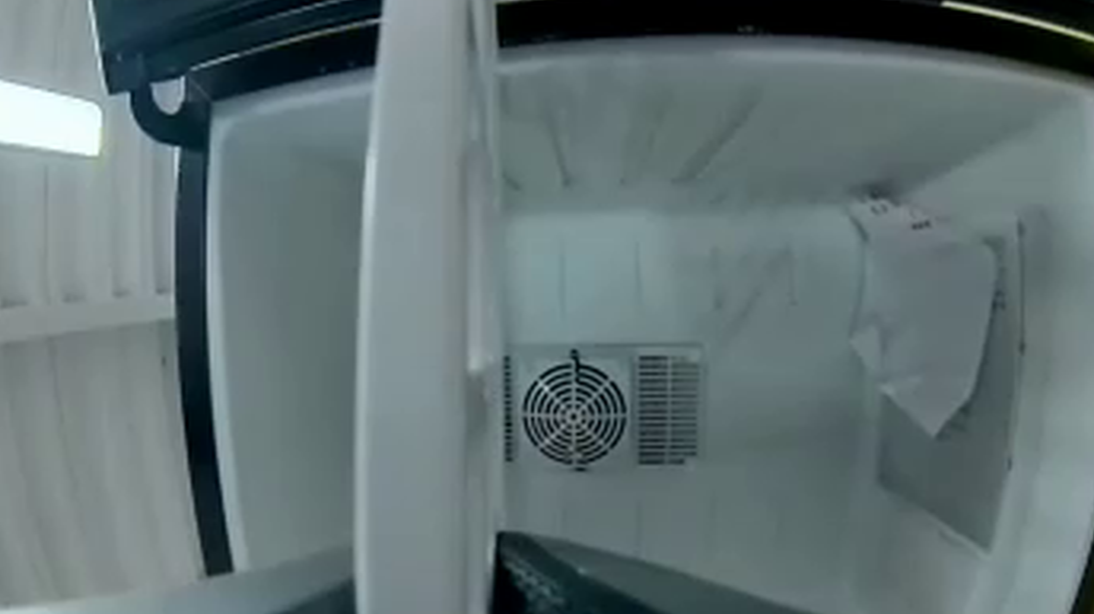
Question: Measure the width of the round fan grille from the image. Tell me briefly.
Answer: Side to side, the width of the round fan grille is about 0.058 metres.

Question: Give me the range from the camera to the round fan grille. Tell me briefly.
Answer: The round fan grille appears at a camera distance of 0.254 metres.

